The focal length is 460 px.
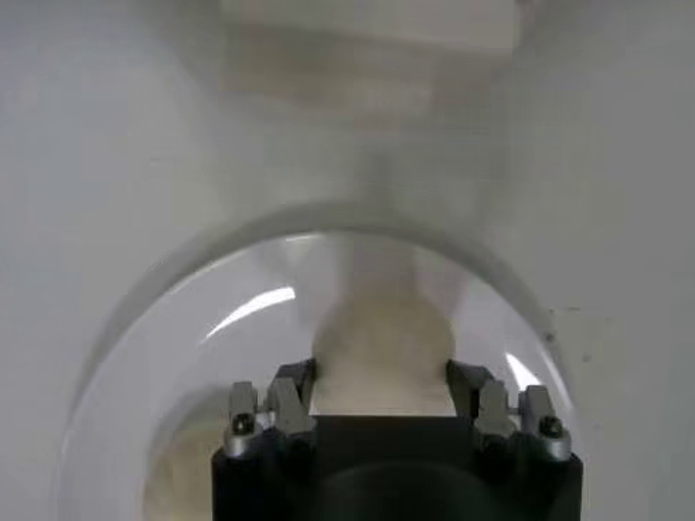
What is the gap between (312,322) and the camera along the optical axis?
0.947 feet

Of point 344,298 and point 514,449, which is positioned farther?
point 344,298

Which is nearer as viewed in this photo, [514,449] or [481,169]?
[514,449]

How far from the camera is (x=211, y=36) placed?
305 mm

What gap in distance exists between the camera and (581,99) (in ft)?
1.080

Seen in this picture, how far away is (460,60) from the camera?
0.322m

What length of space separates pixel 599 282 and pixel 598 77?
0.491 ft

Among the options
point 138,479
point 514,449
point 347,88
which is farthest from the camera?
point 347,88

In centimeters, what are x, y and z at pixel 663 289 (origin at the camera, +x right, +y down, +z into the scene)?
(22.9, 2.1, 32.8)

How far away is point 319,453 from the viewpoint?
0.487ft

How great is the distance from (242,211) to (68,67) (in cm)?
14.2

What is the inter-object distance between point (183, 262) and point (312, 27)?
178mm

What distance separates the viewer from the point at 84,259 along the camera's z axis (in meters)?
0.288

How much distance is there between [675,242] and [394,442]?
296mm

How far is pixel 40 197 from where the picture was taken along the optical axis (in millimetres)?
288

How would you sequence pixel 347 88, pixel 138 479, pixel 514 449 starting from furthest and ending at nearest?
pixel 347 88 → pixel 138 479 → pixel 514 449

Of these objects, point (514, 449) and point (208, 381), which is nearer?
point (514, 449)

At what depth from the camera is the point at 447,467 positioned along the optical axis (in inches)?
5.40

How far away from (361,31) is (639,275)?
261 mm

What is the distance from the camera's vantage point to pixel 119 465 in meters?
0.267

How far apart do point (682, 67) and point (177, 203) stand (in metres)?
0.379

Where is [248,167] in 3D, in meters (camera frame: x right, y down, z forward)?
(-0.064, -0.060, 0.302)

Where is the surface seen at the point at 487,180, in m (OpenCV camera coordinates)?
(0.097, -0.055, 0.319)
